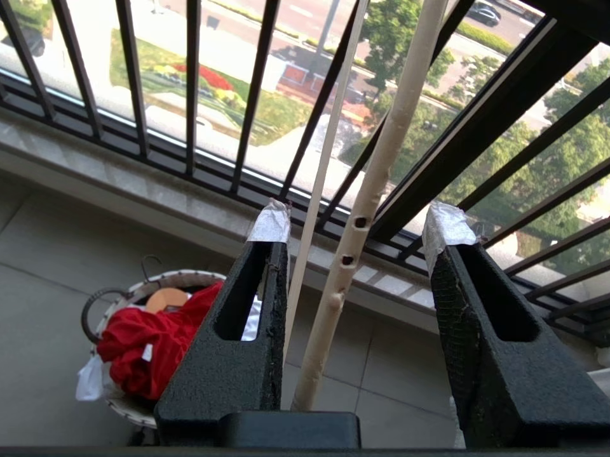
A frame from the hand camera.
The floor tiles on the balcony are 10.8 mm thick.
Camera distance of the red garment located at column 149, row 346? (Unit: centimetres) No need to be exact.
84
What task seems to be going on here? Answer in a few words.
Reaching toward a pale pole
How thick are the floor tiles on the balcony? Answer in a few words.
10.8 mm
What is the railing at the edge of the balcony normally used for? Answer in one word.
Safety
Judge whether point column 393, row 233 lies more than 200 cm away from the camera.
no
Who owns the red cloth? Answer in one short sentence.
The photo can't show who owns it.
